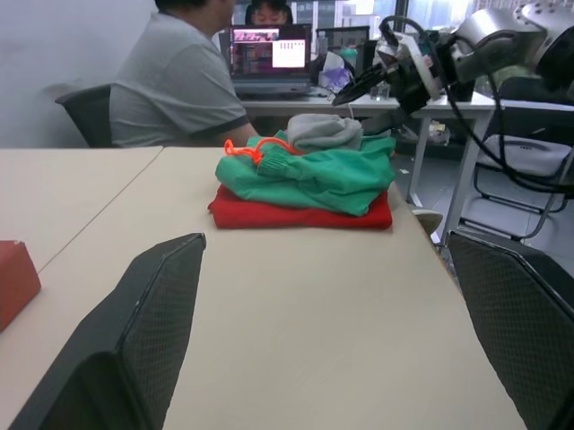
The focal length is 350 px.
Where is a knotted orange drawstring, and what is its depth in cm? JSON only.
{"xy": [254, 152], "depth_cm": 45.4}
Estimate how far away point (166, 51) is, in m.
0.807
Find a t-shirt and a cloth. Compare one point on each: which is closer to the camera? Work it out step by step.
T-shirt: pixel (172, 98), depth: about 83.2 cm
Cloth: pixel (311, 132), depth: about 46.7 cm
Compare the depths: 46.7 < 83.2
Closer: cloth
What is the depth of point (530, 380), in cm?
6.8
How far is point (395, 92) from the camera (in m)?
0.441
